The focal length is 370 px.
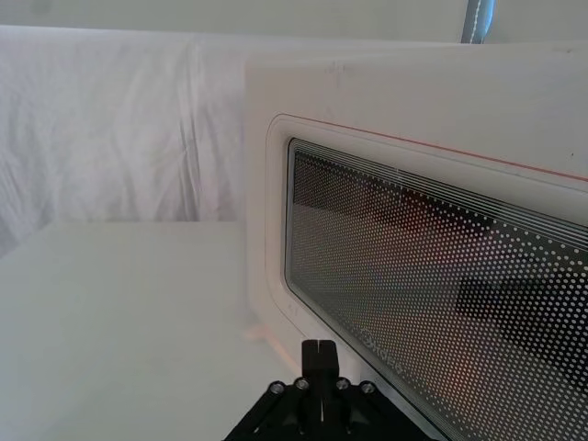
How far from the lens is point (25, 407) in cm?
28.8

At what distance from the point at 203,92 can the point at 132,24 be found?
1.005 feet

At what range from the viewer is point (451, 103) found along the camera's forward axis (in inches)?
6.11

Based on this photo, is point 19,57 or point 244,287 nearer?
point 244,287

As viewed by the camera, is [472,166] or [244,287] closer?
[472,166]

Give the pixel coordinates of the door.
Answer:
(432, 277)

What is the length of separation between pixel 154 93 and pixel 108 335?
42.3 cm

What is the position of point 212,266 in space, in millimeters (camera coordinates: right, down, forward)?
(-114, 62, 497)

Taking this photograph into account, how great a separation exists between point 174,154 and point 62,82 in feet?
0.69

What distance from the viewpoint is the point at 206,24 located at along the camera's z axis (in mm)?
789

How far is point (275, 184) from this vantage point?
0.28 m

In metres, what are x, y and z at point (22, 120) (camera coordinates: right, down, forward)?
(-0.468, -0.172, 0.616)

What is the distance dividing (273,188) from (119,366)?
218 mm

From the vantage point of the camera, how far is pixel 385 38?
2.760ft

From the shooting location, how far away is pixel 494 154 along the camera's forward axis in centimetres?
13.3

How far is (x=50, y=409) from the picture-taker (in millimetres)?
287

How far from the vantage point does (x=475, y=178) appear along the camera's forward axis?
0.15 m

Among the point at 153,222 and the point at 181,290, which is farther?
the point at 153,222
